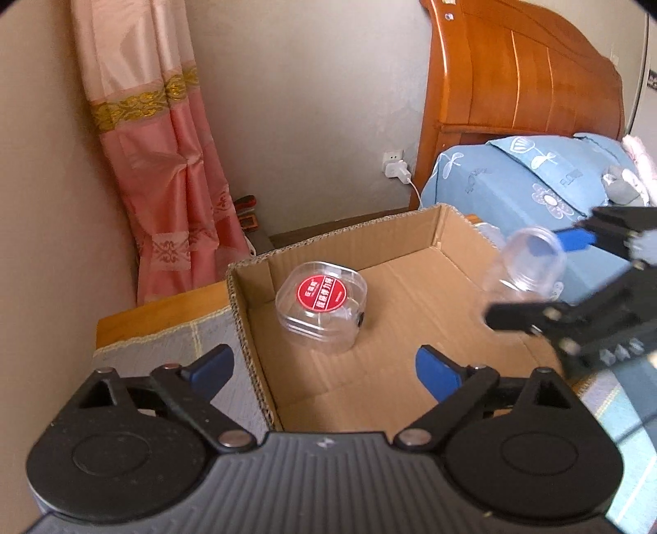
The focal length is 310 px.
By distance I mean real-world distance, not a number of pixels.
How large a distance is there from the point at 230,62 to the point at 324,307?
2.492 feet

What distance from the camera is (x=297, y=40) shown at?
0.659m

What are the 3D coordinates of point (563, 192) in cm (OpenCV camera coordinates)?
(68.8, -24.1, 66.2)

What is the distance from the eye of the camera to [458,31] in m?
0.626

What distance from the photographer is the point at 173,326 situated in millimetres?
292

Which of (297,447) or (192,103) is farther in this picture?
(192,103)

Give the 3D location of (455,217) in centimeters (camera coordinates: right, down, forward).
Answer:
(14.3, -6.4, 31.1)

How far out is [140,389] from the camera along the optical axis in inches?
3.09

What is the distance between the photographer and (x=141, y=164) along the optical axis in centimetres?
47.6

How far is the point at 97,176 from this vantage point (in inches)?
17.67

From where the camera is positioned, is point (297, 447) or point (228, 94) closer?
point (297, 447)

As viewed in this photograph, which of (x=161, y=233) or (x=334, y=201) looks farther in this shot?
(x=334, y=201)

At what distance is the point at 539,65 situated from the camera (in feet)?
2.427

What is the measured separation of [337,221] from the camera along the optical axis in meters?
1.172

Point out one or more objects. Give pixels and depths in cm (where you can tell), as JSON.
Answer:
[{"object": "round red label", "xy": [321, 306], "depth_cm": 25.0}, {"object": "box", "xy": [448, 230], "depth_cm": 33.0}, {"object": "plug", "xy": [396, 169], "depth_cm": 105.0}, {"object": "gold band", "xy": [137, 107]}]

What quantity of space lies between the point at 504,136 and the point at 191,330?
111.1cm

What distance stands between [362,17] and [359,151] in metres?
0.474

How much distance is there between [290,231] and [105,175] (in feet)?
2.331
